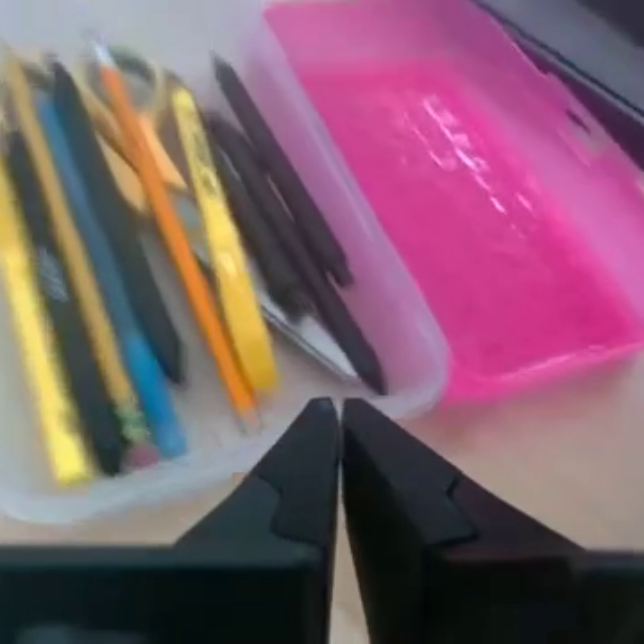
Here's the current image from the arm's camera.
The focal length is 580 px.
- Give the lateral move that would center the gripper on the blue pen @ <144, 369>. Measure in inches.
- Around 2.2 in to the left.
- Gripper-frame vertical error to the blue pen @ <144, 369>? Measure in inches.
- The gripper should go 0.9 in down.
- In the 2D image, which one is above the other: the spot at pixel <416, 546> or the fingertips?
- The fingertips appear above the spot at pixel <416, 546> in the 2D image.
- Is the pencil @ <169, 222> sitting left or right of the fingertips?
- I'd say left.
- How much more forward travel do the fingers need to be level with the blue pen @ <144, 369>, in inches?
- Roughly 2.7 in.
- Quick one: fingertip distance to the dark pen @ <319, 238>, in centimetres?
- It measures 11.6 cm.
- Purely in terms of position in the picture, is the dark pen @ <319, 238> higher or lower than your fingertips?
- In the picture, the dark pen @ <319, 238> appears higher than the fingertips.
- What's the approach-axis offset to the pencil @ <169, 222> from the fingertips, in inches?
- Around 4.4 in to go.
